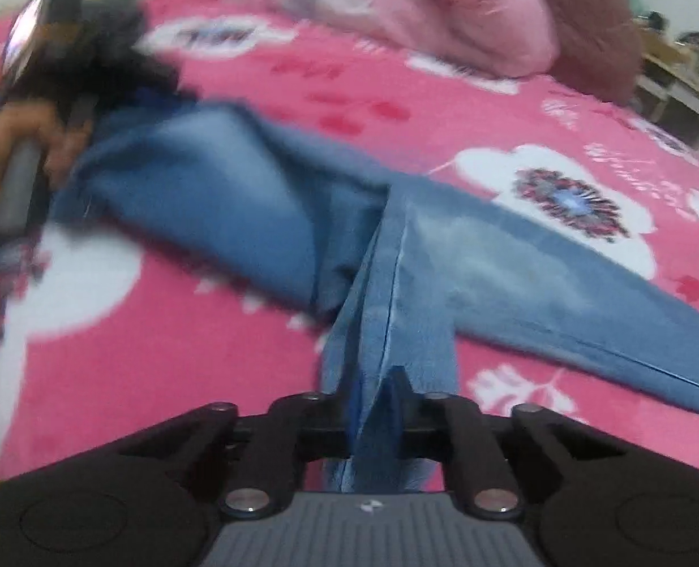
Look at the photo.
the jeans at 505,273 camera depth (m):
0.276
line length the pink floral blanket at 165,353 to the jeans at 505,273 (m):
0.219
the pink floral blanket at 165,353 depth (m):
0.199
camera depth of pixel 102,14 (m):
0.439
pixel 102,14 ↔ pixel 564,183 distance (m):
0.670
